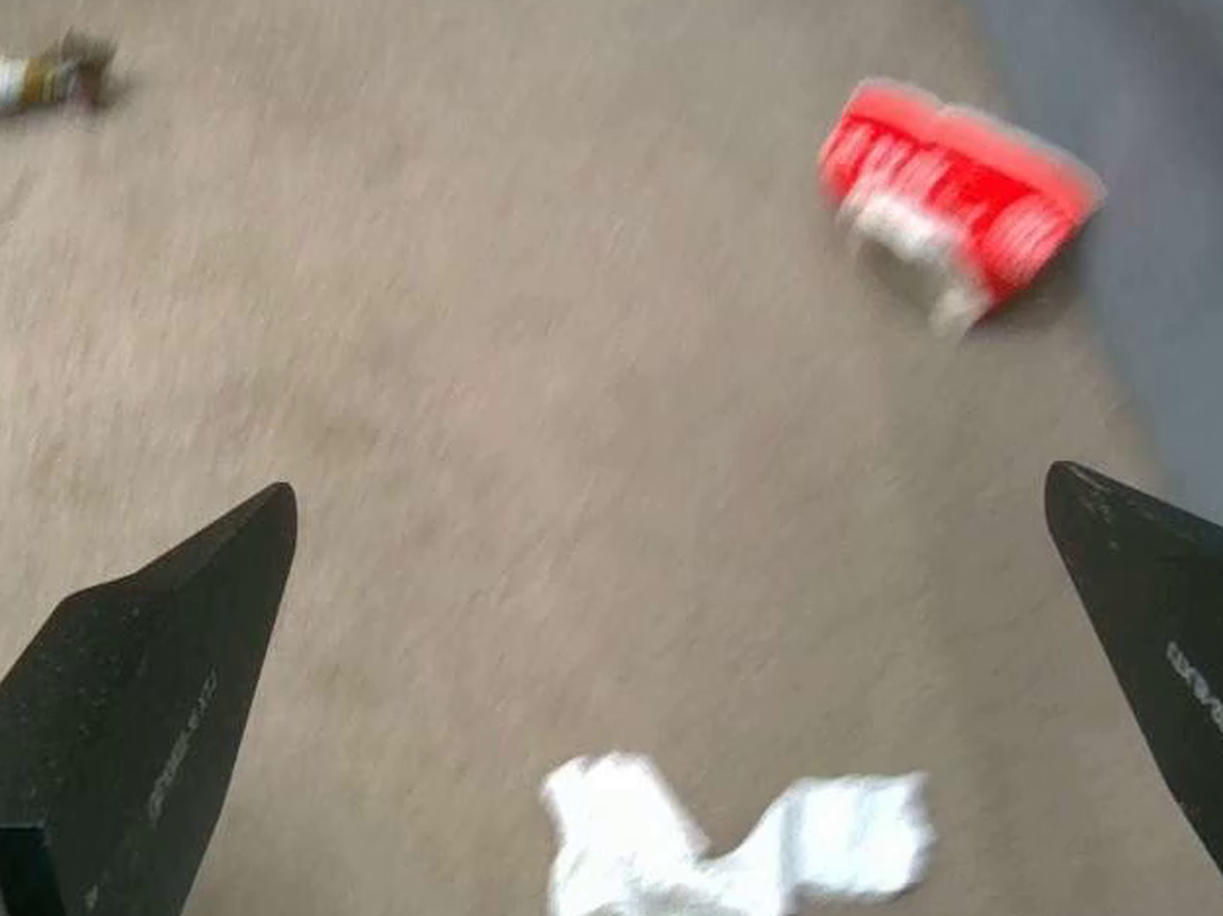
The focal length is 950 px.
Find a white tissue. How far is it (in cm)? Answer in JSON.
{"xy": [633, 875], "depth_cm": 39.1}
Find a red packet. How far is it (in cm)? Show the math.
Location: (960, 192)
Endpoints: (849, 102), (1039, 271)
Apparent size = √((1039 − 849)² + (271 − 102)²) = 254 px
Actual size ≈ 16.7 cm
Distance = focal length × actual size / apparent size = 950 × 16.7 / 254 = 62.5 cm
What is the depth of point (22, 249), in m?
0.646
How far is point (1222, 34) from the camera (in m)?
0.396
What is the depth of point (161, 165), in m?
0.697
